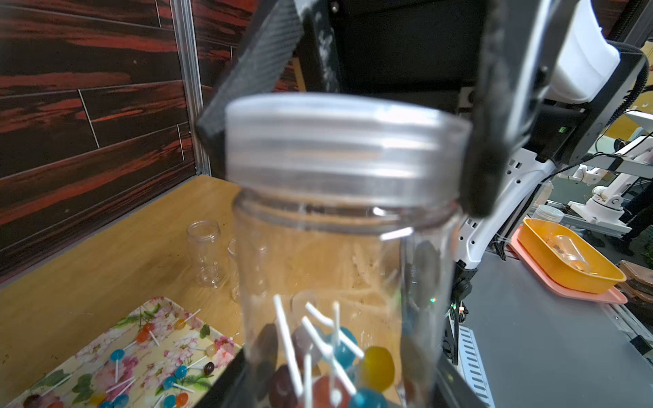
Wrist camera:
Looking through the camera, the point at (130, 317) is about 36.6 cm away.
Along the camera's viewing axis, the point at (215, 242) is 41.8 cm out.
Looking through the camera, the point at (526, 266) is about 66.2 cm away.
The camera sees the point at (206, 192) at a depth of 69.8 cm.
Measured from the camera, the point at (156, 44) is 55.4 cm away.
